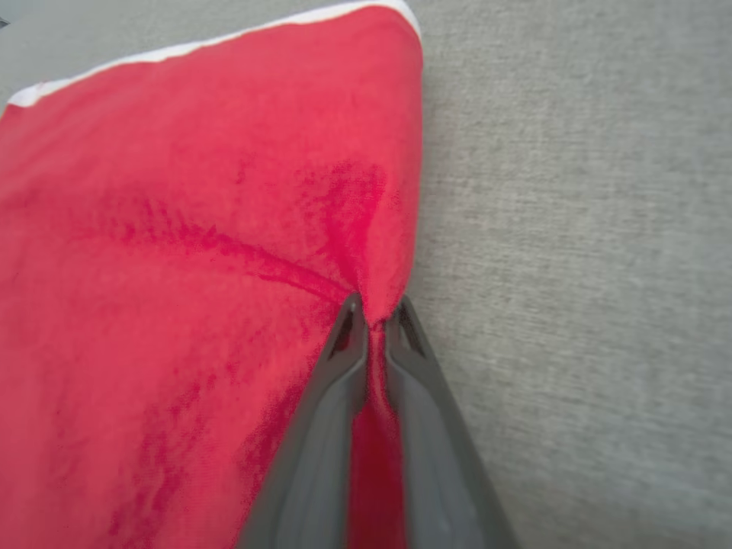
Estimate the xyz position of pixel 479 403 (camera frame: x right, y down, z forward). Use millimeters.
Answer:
(27, 31, 91)

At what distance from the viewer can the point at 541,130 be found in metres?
0.11

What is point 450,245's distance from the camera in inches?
4.16

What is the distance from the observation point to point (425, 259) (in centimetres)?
10.7

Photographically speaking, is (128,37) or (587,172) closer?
(587,172)

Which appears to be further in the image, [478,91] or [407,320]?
[478,91]

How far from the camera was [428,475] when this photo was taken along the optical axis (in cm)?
5.9

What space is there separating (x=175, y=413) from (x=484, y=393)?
0.08 m

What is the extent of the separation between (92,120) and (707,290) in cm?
19.9

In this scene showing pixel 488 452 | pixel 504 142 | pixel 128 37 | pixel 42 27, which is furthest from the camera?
pixel 42 27

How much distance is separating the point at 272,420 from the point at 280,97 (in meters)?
0.09

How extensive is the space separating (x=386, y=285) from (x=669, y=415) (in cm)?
6.7

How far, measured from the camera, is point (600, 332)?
0.09 m

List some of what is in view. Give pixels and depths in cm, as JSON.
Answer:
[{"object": "red cloth", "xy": [142, 268], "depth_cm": 11.8}]

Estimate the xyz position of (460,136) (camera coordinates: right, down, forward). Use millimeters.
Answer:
(30, -43, 117)

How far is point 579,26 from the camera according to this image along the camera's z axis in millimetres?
118

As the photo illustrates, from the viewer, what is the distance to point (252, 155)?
109 millimetres

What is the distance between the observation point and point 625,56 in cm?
10.9
